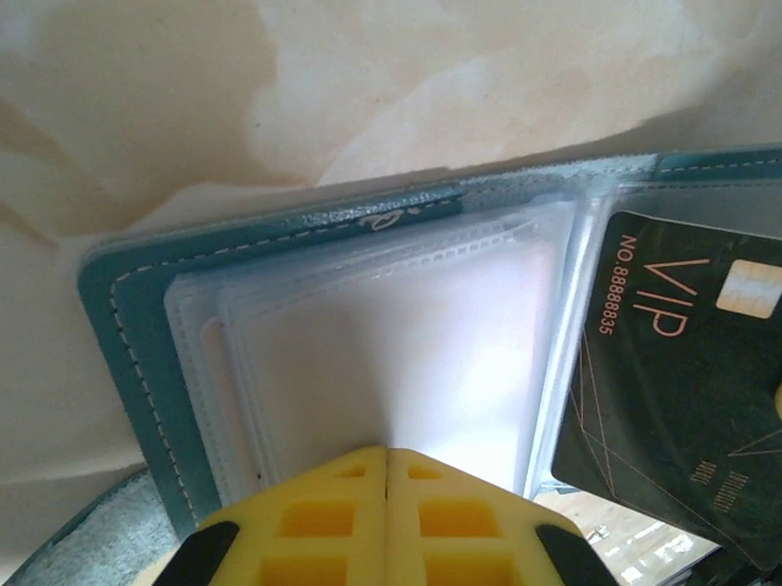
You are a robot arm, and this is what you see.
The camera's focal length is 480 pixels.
From the hand's current position, the dark card is to the right.
In the photo, the card holder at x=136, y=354 is found to the left of the gripper.
In the gripper's camera frame, the direction toward the card holder is up.
Along the gripper's pointing direction, the dark card lies ahead of the fingertips by 0.8 centimeters.
In this camera frame, the fingers aim at the dark card once they move up.
